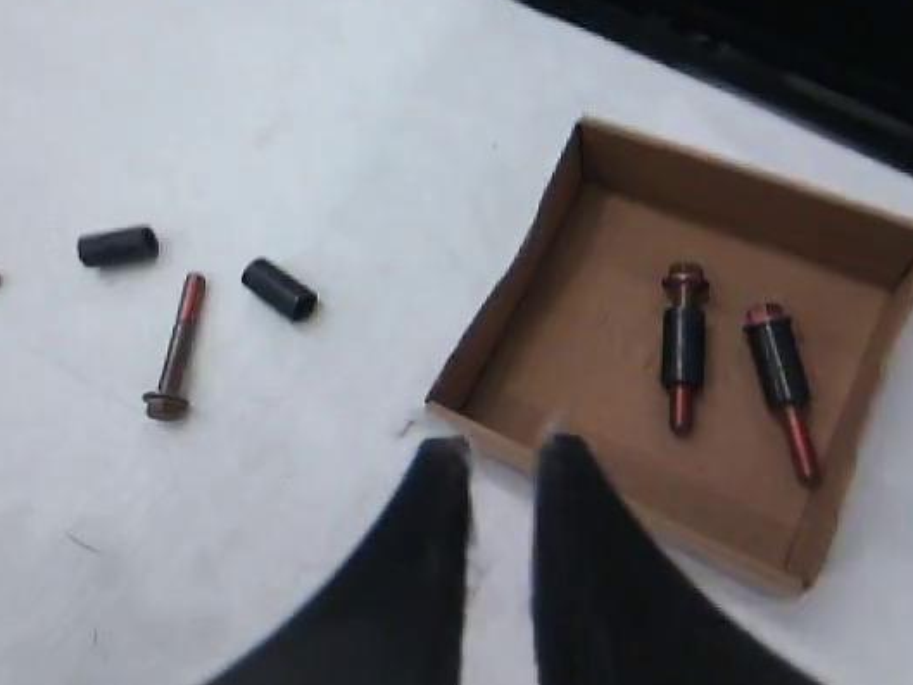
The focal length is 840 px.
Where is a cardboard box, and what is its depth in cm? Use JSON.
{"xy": [584, 328], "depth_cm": 37.5}
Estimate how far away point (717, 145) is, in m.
0.40
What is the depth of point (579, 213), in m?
0.40
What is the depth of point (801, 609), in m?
0.32
